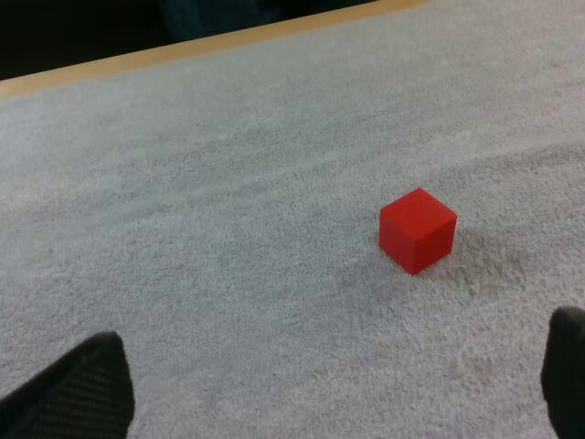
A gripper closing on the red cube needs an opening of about 58 mm.
